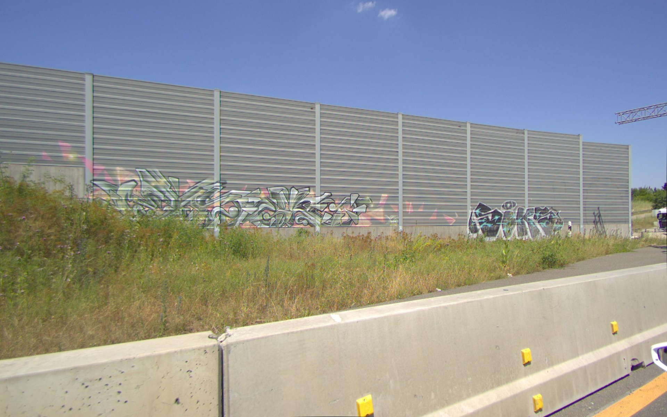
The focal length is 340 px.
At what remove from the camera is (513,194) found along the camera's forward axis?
18420 mm

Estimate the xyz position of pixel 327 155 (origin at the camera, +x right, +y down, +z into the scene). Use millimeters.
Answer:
(-344, -2277, 14480)

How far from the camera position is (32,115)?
10.7 metres

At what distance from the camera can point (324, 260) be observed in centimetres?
873

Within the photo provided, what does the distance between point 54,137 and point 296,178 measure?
26.5ft

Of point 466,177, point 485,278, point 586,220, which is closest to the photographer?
point 485,278

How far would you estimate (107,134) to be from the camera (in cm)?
1151

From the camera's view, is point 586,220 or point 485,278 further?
point 586,220

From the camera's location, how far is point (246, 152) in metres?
13.2

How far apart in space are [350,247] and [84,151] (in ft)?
30.2

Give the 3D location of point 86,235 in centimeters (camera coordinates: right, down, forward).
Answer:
(-545, 50, 746)

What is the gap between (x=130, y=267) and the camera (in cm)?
647

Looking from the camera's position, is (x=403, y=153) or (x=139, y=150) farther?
(x=403, y=153)

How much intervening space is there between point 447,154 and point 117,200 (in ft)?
46.3

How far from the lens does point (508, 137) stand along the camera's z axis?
18370 mm

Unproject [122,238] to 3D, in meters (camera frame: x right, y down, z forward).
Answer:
(-4.24, 0.52, 6.80)

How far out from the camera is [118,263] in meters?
6.80

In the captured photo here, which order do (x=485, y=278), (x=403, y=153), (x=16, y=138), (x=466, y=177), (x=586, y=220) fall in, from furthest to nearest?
1. (x=586, y=220)
2. (x=466, y=177)
3. (x=403, y=153)
4. (x=16, y=138)
5. (x=485, y=278)

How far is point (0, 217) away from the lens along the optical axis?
6.05 m

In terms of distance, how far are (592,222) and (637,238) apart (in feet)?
8.60

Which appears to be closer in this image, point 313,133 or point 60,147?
point 60,147

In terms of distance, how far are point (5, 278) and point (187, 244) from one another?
3472mm

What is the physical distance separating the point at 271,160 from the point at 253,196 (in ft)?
5.08
